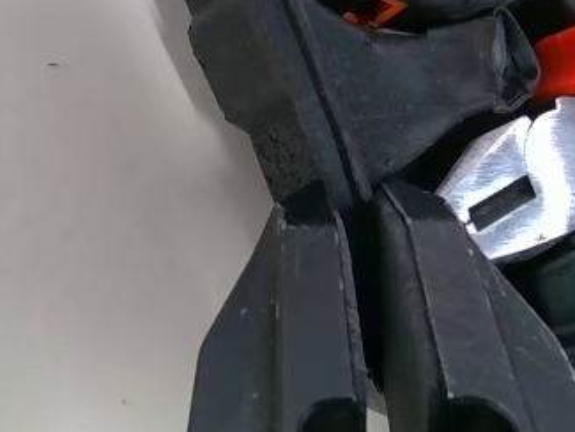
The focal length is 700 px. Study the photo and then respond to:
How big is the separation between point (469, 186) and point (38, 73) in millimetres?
72

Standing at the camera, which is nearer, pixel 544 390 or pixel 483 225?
pixel 544 390

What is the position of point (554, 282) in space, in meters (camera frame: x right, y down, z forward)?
(0.045, 0.011, 0.119)

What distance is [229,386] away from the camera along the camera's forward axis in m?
0.065

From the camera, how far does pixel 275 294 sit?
0.074 m

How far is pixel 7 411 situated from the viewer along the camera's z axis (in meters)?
0.101

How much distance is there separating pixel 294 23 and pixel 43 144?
1.79 inches

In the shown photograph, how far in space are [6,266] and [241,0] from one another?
0.052m

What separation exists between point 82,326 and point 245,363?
0.160 ft

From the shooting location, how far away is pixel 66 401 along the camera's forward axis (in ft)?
0.342

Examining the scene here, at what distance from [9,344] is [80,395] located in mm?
13

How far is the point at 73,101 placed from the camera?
0.113 m

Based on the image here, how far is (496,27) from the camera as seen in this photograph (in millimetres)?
115

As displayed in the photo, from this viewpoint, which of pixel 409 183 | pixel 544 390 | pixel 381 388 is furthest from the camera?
pixel 409 183

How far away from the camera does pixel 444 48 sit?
0.109m

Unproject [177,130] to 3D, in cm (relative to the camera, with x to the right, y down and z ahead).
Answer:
(-1.9, -1.5, 11.9)

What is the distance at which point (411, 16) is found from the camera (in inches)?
4.25

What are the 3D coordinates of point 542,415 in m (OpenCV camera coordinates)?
(0.022, 0.017, 0.061)

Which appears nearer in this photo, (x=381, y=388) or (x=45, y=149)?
(x=381, y=388)

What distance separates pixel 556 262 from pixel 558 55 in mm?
39

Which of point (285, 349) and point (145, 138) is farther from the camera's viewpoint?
point (145, 138)

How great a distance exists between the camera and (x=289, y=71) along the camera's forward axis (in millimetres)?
93

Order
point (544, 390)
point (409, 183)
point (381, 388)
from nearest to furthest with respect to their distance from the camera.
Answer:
point (544, 390)
point (381, 388)
point (409, 183)
